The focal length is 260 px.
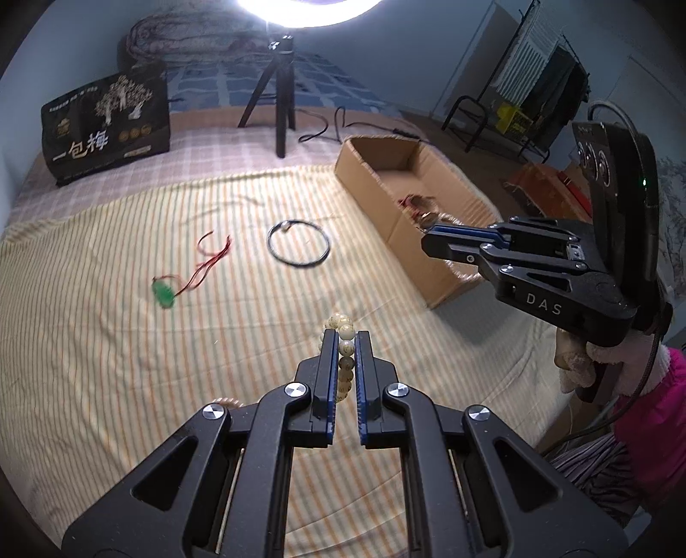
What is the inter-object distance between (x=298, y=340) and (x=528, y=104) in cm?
260.0

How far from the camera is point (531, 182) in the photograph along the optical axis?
1.33m

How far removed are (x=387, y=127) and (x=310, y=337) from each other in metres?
0.56

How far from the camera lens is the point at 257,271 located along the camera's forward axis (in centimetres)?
25.7

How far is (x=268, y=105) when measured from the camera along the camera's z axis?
0.53 metres

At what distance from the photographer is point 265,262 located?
26.5 centimetres

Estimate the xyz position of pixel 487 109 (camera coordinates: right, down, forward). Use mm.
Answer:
(1021, -1157, 1423)

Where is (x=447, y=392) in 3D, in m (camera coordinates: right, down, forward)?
(0.108, 0.126, 0.241)

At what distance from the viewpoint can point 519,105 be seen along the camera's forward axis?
4.963 feet

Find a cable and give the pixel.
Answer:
[338, 125]

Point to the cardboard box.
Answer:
(377, 172)

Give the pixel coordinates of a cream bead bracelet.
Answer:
[341,320]

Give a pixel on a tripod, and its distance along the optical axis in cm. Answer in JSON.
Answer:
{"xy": [281, 107], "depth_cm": 35.1}

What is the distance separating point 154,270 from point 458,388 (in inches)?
13.48

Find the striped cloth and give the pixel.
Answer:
(129,386)

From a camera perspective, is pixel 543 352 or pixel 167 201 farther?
pixel 543 352

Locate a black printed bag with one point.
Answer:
[107, 125]

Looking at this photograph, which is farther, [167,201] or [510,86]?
[510,86]

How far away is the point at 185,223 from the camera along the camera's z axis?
261mm

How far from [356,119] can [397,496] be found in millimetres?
687

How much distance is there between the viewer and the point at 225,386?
187 mm

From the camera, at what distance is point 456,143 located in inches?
67.43
